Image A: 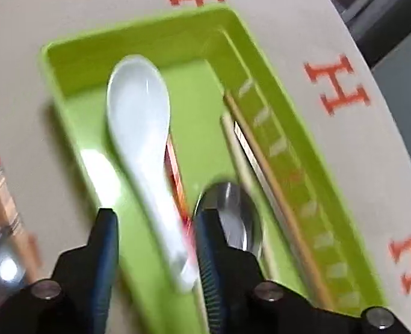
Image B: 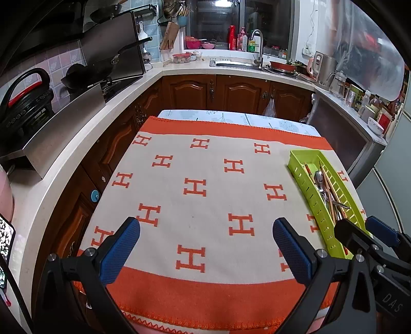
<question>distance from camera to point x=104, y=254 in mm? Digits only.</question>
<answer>63</answer>
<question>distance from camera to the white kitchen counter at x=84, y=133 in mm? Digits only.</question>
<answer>327</answer>
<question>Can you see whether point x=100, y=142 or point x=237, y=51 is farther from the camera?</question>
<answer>point x=237, y=51</answer>
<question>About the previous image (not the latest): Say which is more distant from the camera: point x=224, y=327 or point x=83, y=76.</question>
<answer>point x=83, y=76</answer>
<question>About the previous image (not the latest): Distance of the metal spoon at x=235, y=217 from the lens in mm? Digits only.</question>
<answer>204</answer>
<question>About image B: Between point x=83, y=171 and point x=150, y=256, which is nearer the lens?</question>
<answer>point x=150, y=256</answer>
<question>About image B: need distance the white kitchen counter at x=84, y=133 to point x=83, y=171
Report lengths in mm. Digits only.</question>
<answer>103</answer>
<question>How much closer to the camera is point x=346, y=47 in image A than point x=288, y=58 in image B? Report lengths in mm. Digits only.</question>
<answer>786</answer>
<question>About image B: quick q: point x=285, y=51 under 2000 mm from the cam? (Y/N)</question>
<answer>Y</answer>
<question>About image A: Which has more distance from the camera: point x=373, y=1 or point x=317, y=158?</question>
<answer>point x=373, y=1</answer>
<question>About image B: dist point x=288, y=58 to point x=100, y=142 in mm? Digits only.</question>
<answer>1689</answer>
